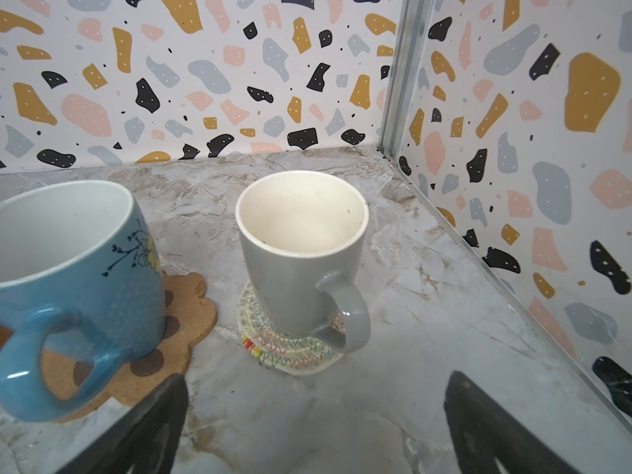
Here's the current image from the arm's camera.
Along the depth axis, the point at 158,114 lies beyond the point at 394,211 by 7.7 cm.
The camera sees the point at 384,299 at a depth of 24.8 cm.
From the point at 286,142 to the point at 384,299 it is 35.2 cm.
